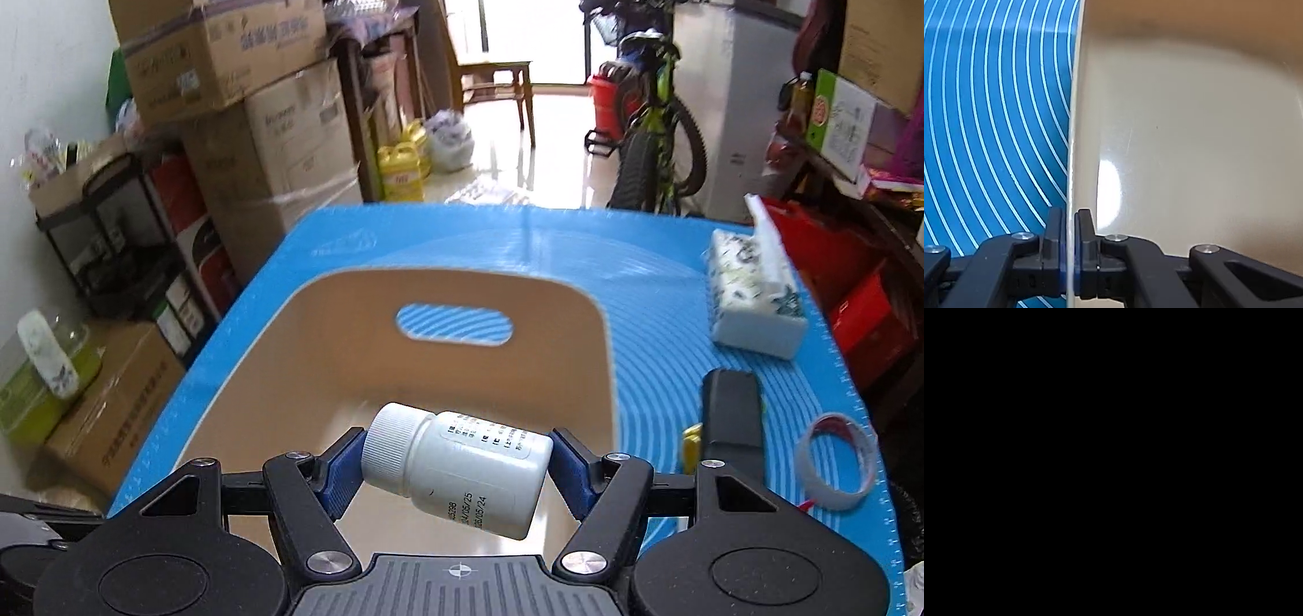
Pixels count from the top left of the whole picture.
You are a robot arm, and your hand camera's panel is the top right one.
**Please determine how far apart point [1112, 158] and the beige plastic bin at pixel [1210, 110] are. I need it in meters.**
Roughly 0.083 m in a straight line.

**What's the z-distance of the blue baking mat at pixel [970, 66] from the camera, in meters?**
Somewhere near 0.273 m.

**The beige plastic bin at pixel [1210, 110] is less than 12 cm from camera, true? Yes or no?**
No.

